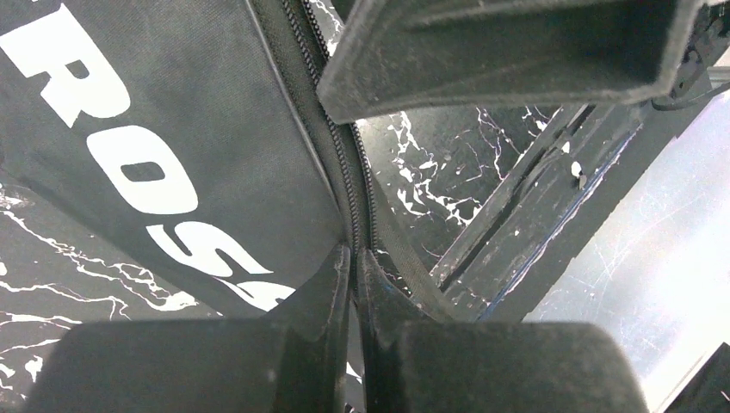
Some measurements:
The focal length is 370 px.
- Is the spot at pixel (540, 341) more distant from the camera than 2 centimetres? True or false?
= true
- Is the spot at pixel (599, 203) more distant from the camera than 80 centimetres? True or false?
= false
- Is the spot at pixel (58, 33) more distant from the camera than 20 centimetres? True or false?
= false
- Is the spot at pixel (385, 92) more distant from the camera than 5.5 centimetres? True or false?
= true
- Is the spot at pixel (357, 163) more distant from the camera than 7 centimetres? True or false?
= true
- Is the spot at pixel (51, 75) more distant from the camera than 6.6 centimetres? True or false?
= true
